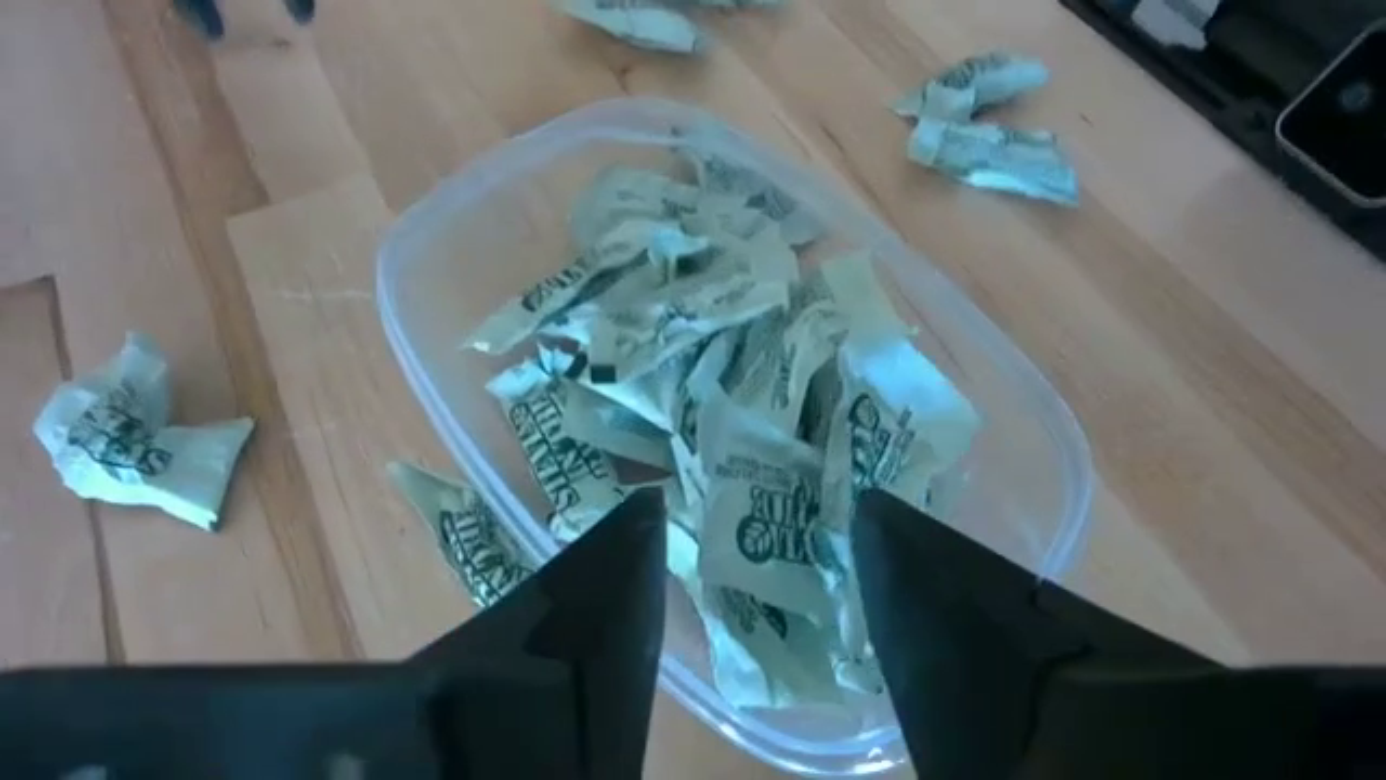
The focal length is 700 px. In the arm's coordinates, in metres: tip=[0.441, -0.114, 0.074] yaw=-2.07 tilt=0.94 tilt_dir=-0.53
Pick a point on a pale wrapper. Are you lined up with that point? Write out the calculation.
Pale wrapper: pixel (133, 462)
Spot straight below the gripper: (754, 555)
Offset right in the picture ≈ -0.134 m
Offset up in the picture ≈ 0.029 m
Picture right, in the arm's axes = (cos(yaw), sin(yaw)) = (cos(-2.07), sin(-2.07)) = (-0.479, -0.878)
Picture up, in the arm's axes = (-sin(yaw), cos(yaw)) = (0.878, -0.479)
Move = offset right × picture right + offset up × picture up = -0.134 × (-0.479, -0.878) + 0.029 × (0.878, -0.479) = (0.090, 0.104) m
Target = tip + move = (0.441, -0.114) + (0.090, 0.104) = (0.531, -0.010) m
Length of the move = √(0.090² + 0.104²) = 0.138 m
Lined up (within 0.02 m)? 0.138 ≥ 0.02, so no
